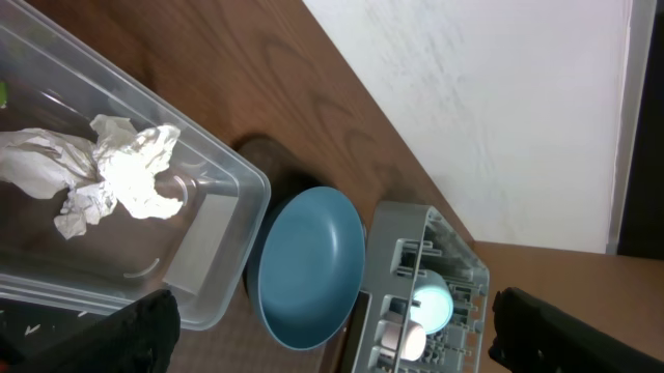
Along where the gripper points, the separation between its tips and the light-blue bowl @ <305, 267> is 0.304 m.
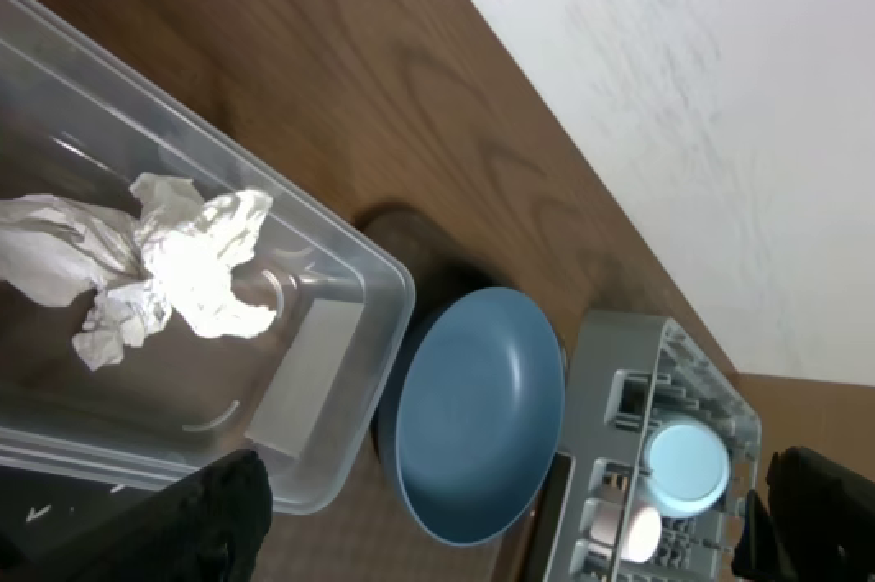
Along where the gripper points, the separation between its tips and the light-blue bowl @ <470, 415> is 0.304 m.
